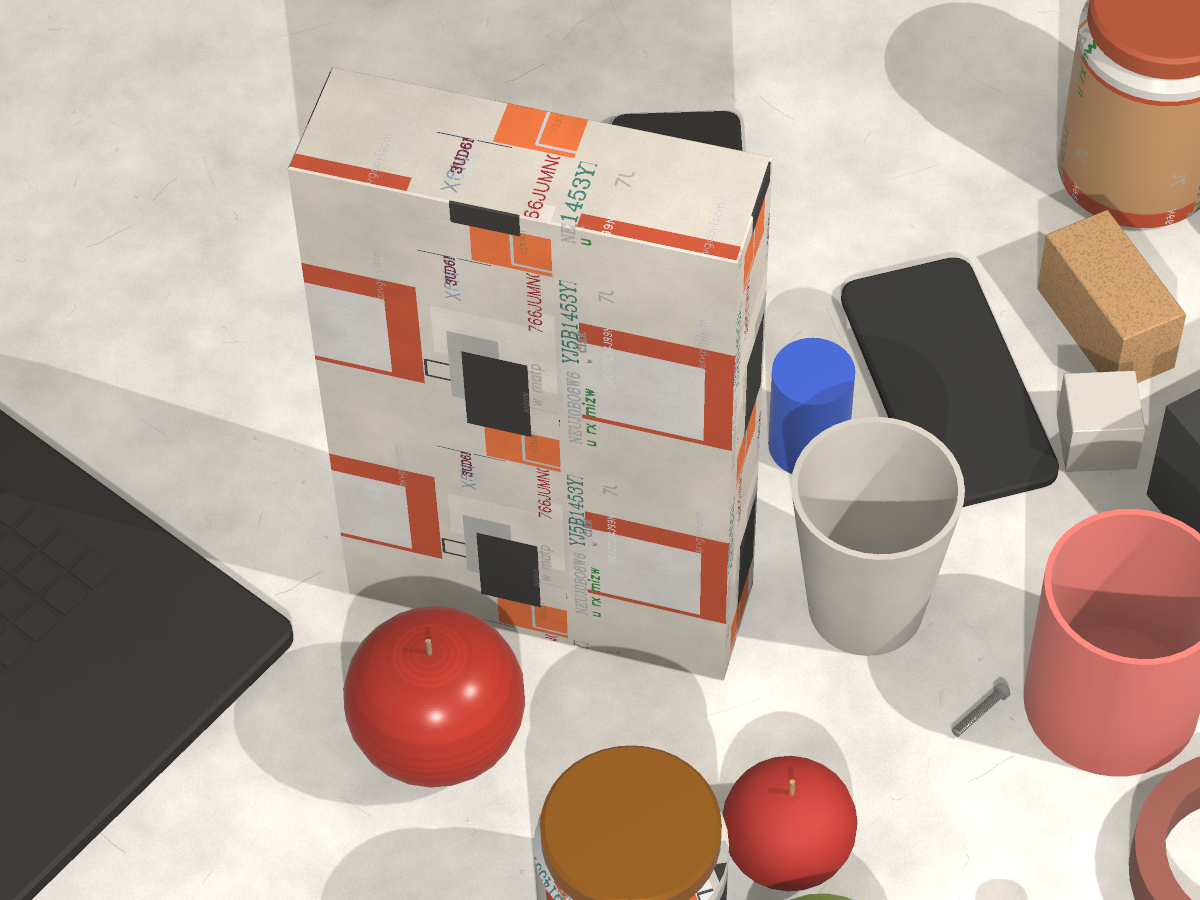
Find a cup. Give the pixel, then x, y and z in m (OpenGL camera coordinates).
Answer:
(873, 512), at (0.131, -0.030, -1.532)

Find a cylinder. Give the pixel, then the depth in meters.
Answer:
(807,396), 1.544 meters

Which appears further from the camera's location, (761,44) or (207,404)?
(761,44)

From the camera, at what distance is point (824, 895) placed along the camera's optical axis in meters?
1.401

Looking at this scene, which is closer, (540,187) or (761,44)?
(540,187)

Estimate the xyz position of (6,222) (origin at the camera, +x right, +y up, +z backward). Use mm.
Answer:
(-313, 120, -1692)

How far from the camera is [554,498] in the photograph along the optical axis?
56.57 inches

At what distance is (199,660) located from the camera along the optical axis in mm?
1522

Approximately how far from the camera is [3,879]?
1456mm

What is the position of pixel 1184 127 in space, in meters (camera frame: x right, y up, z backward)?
(0.293, 0.162, -1.608)

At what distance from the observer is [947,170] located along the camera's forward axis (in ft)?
5.589

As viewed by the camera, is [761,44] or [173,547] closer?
[173,547]

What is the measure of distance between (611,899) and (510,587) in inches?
8.47

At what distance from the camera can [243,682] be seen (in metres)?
1.517

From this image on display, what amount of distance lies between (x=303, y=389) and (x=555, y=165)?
369 mm

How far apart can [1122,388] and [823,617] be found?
196 millimetres

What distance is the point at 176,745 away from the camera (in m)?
1.497

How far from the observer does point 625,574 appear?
147.2 centimetres

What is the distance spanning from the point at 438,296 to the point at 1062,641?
0.325m
